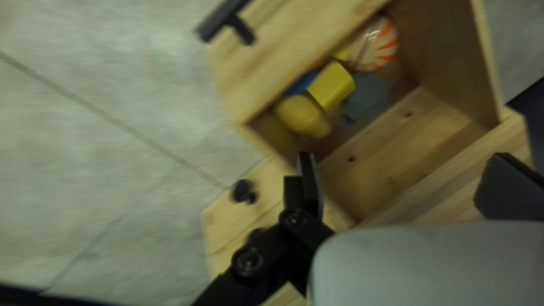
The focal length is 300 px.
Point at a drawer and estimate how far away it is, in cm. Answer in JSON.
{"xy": [380, 157], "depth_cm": 31.7}
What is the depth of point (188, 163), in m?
0.37
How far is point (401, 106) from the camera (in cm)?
33.7
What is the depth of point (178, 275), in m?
0.51
